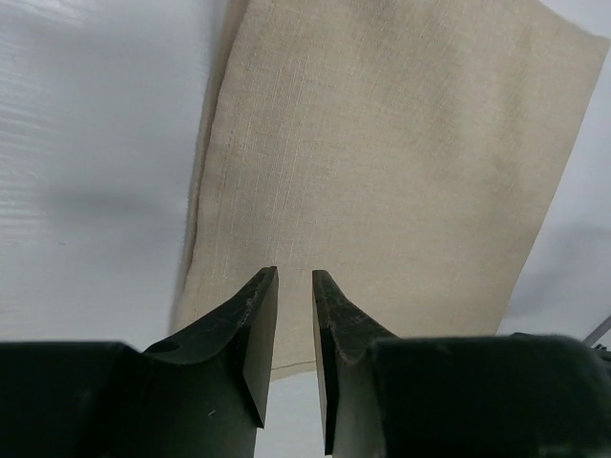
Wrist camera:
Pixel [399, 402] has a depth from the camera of 30mm.
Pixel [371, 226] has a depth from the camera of 232mm.
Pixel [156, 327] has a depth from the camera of 195mm.
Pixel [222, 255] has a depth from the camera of 195mm.
